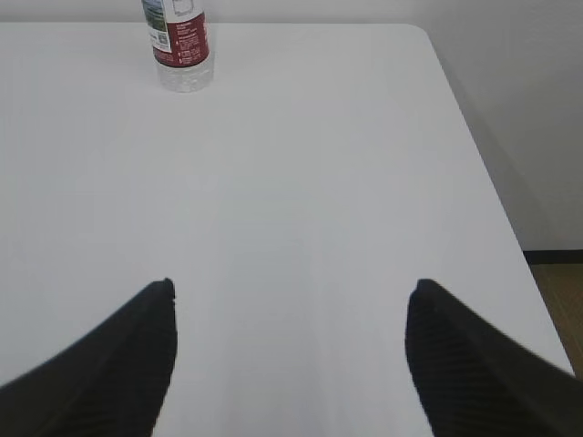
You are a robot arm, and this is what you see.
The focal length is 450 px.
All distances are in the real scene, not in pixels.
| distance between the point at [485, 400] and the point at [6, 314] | 361 millimetres |
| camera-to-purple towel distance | purple towel not found |
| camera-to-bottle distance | 461 millimetres |
